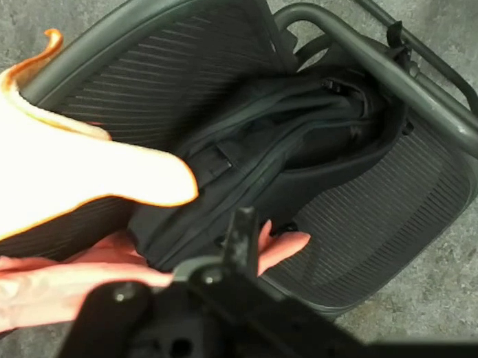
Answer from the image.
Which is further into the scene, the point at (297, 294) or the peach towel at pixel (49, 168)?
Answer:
The point at (297, 294)
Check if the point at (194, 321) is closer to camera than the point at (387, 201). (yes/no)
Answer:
Yes
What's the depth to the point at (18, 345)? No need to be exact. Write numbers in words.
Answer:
One thousand nine hundred forty-three millimetres
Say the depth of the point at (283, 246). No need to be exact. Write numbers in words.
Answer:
Seven hundred sixty-six millimetres
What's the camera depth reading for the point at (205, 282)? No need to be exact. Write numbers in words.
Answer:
One hundred fourteen millimetres
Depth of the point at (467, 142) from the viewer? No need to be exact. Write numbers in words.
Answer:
Six hundred forty-seven millimetres
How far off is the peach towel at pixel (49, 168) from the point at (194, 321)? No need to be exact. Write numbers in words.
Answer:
Three hundred seventy-four millimetres
